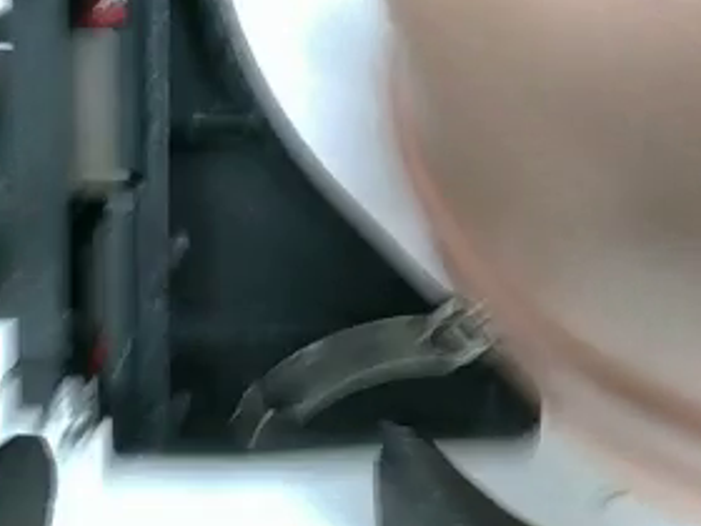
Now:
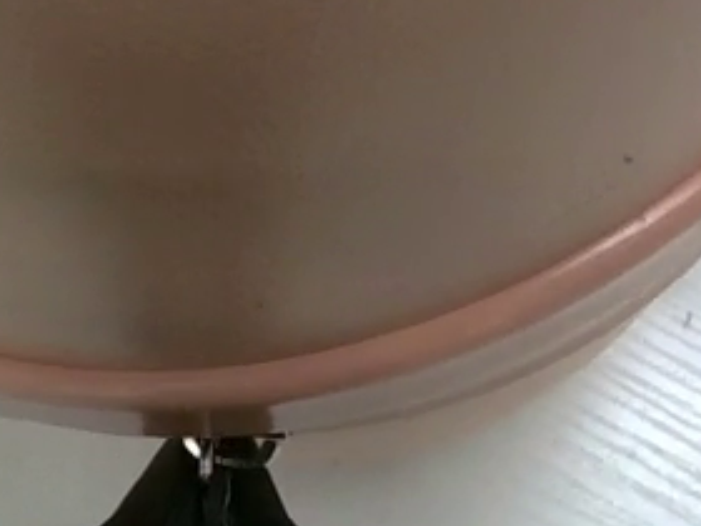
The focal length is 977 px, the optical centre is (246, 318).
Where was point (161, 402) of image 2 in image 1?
moved
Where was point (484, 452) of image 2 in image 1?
out of view
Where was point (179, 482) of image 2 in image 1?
on the gripper
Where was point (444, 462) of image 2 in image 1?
out of view
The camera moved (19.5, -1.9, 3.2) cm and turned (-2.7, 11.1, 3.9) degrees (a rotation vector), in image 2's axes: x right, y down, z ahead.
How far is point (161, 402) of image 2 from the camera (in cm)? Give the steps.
Match in image 1: it moved, so can't triangulate
Depth ≈ 10.8 cm
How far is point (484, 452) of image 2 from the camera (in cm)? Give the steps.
Match in image 1: out of view, so can't triangulate
Depth ≈ 22.1 cm
